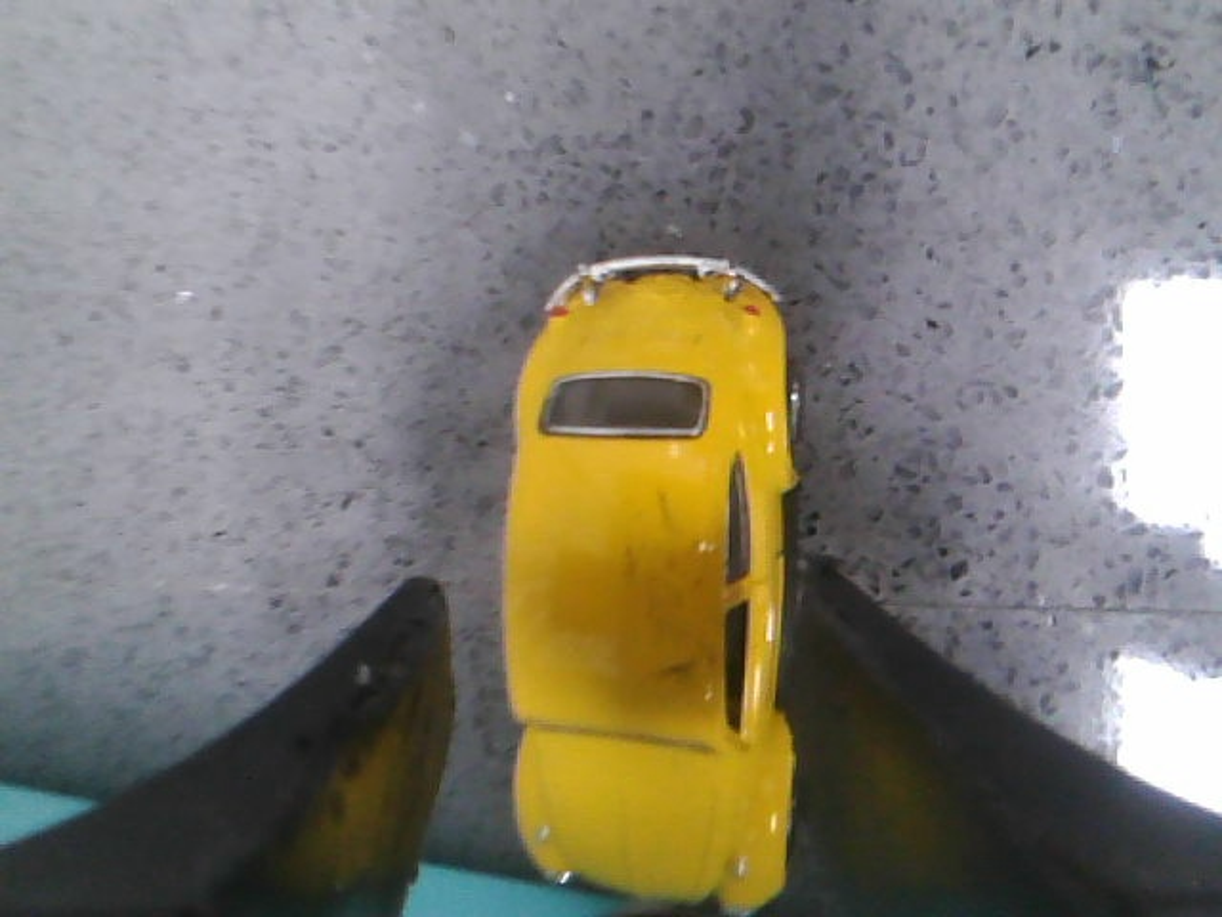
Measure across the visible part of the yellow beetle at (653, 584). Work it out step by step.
Physical span: about 3.8 cm
Edges: (505, 583), (785, 585)
Apparent span = sqrt((785 - 505)^2 + (585 - 583)^2) = 280 px
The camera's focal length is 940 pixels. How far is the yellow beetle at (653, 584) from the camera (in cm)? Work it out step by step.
Distance = focal length * physical span / apparent span = 940 * 3.8 / 280 = 12.8 cm
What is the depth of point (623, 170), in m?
0.17
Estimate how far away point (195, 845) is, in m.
0.06
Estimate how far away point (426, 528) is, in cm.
18.3
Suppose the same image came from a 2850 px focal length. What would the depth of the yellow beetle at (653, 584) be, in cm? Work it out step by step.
Distance = focal length * physical span / apparent span = 2850 * 3.8 / 280 = 38.7 cm
